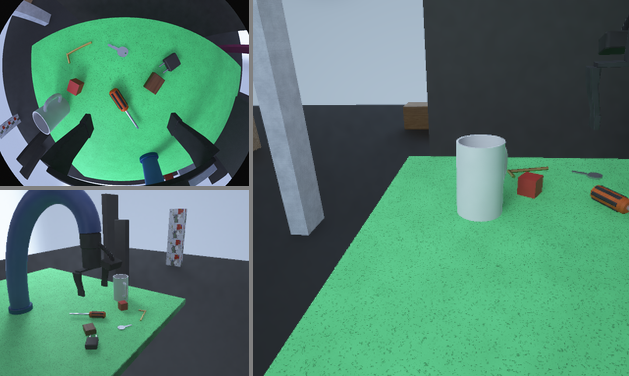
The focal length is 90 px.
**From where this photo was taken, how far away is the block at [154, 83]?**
around 19.3 centimetres

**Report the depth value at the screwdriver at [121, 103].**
around 20.2 centimetres

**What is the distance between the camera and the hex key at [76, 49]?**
around 17.7 centimetres

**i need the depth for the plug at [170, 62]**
around 18.0 centimetres

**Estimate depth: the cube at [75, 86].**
around 18.0 centimetres

